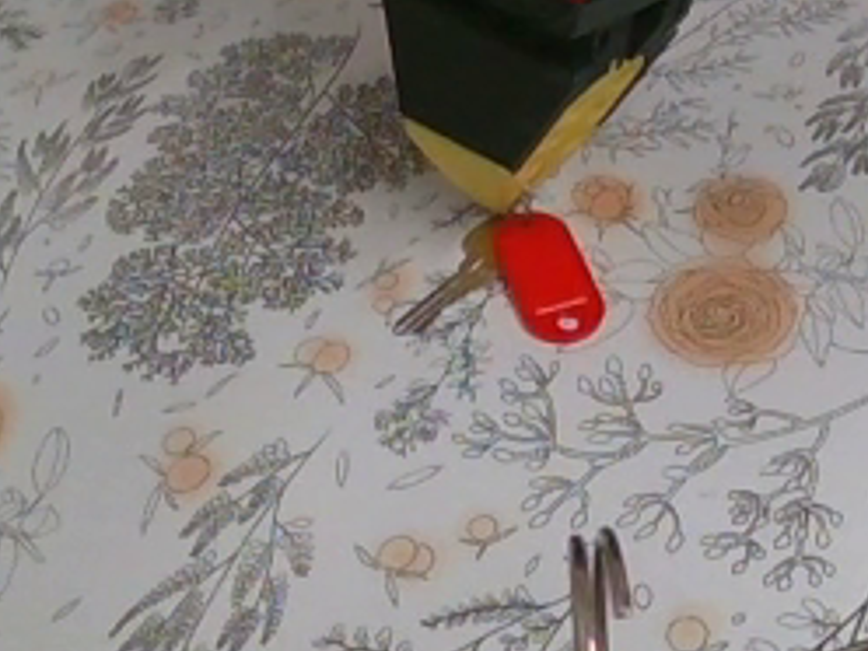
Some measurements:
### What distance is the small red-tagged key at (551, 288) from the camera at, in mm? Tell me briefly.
Along the camera's viewing axis, the small red-tagged key at (551, 288) is 363 mm out.

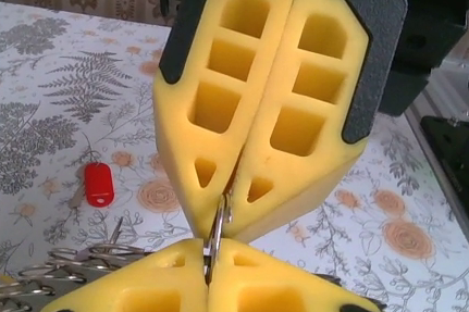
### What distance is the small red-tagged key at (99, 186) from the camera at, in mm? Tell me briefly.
Along the camera's viewing axis, the small red-tagged key at (99, 186) is 344 mm out.

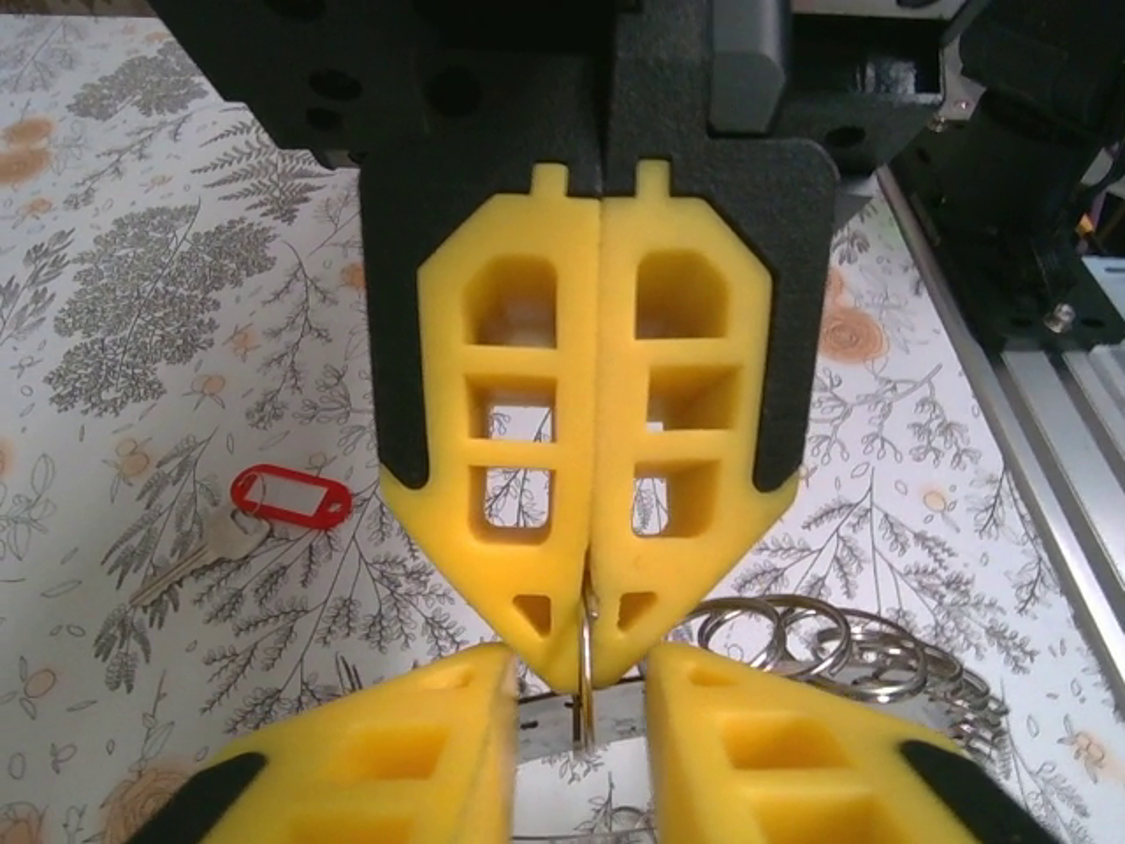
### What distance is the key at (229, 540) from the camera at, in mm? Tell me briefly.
Along the camera's viewing axis, the key at (229, 540) is 264 mm out.

